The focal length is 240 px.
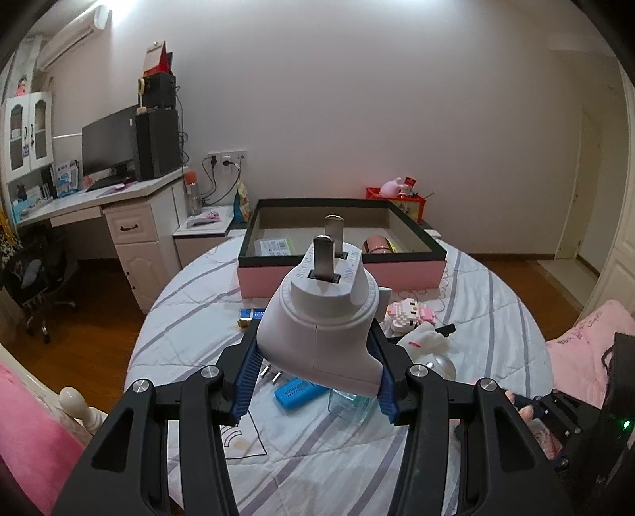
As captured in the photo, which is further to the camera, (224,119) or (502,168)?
(502,168)

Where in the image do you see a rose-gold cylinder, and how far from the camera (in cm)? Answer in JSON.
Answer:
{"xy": [377, 244], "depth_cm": 33.8}

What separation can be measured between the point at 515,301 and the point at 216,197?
1488 mm

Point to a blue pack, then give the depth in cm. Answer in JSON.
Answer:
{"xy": [296, 391], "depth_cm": 17.9}

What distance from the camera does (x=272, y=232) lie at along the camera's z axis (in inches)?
18.06

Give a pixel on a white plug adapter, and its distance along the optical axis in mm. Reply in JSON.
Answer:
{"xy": [322, 310], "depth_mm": 84}

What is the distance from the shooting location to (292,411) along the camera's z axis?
0.560ft

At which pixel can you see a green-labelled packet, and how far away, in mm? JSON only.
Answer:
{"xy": [274, 247], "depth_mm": 342}

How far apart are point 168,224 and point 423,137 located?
1561mm

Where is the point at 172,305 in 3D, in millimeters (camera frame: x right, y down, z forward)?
(-175, 56, 271)

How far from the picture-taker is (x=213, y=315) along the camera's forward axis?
0.263m

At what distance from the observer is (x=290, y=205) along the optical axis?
47.4cm

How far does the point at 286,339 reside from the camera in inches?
3.56

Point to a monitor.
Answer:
(107,147)

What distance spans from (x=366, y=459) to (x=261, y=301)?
0.702 ft

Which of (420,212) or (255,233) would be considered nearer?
(255,233)

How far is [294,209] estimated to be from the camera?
0.476 metres

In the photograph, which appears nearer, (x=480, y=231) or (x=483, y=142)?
(x=483, y=142)

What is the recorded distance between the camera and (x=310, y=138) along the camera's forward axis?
127.4 cm

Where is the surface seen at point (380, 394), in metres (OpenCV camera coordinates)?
(0.027, 0.051, 0.082)

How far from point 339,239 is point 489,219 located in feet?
7.094

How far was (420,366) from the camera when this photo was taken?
0.252 ft
